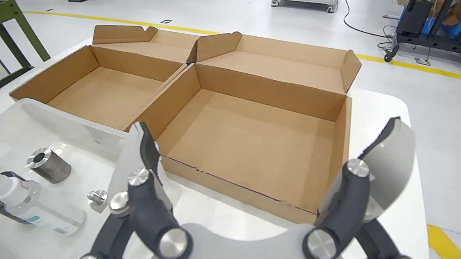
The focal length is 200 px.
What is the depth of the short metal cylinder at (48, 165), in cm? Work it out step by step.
True span: about 4.1 cm
Edge pixels: (42, 176), (57, 154)
Span in the image = sqrt((57 - 42)^2 + (176 - 154)^2) = 27 px
Distance from the camera = focal length * true span / span in the image = 200 * 4.1 / 27 = 30.4 cm
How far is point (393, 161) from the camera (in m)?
0.081
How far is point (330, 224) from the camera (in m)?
0.065
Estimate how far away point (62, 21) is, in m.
2.601
